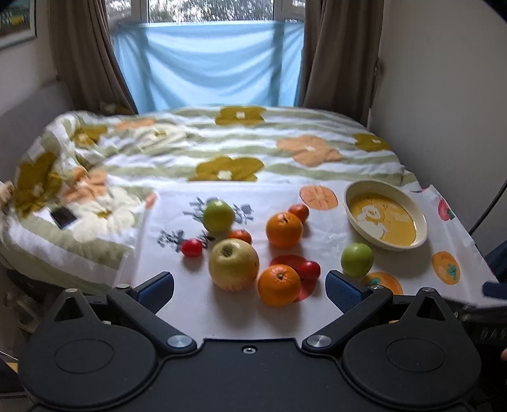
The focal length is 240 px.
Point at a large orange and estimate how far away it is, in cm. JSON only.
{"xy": [279, 285], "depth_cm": 29.4}
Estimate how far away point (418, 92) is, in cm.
88.0
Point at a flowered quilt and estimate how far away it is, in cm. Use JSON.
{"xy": [101, 168], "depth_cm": 88.6}
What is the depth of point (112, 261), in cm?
58.1
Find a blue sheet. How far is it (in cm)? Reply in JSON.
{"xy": [171, 66], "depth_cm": 132.0}
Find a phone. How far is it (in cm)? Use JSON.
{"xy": [62, 216], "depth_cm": 67.0}
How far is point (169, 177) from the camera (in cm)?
85.5
